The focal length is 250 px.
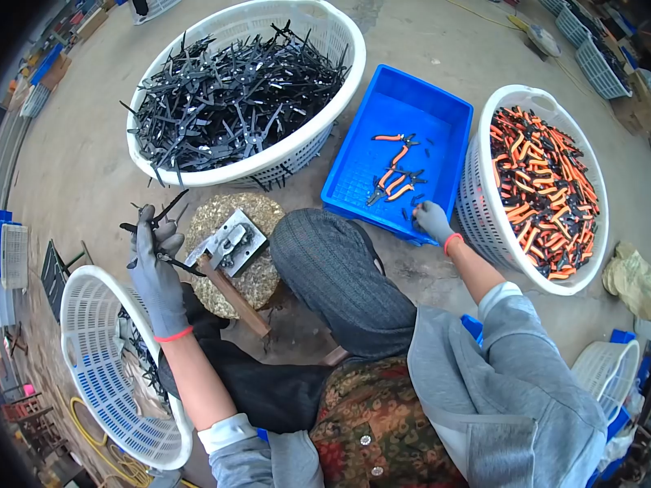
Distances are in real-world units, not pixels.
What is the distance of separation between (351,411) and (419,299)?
0.570 m

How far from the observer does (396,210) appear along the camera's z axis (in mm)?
769

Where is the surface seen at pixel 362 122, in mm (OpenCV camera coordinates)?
(120, -416, 780)

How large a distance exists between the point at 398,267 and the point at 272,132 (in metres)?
0.536

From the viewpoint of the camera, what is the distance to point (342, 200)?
76.5 centimetres

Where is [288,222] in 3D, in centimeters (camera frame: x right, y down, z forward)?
(-4.7, -2.7, 31.3)

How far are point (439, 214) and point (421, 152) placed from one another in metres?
0.356

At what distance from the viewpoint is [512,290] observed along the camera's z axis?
315mm

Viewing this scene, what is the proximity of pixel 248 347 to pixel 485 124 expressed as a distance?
0.941 metres

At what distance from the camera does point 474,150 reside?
584mm

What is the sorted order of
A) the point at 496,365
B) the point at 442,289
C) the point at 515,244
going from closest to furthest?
the point at 496,365
the point at 515,244
the point at 442,289

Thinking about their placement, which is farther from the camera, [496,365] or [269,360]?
[269,360]

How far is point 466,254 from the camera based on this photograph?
0.429 meters

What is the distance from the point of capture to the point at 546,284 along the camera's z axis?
17.85 inches

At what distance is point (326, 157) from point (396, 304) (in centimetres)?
57.8

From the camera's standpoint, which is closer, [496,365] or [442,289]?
[496,365]

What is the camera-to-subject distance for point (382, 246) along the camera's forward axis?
0.766 meters

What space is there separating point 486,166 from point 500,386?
47.3cm

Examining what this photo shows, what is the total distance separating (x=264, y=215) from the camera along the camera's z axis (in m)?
0.458

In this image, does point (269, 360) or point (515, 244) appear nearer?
point (515, 244)

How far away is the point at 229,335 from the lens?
0.747m

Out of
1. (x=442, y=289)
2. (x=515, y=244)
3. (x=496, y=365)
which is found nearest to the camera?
(x=496, y=365)

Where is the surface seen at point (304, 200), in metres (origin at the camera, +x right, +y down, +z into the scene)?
(-0.065, -0.132, 0.760)
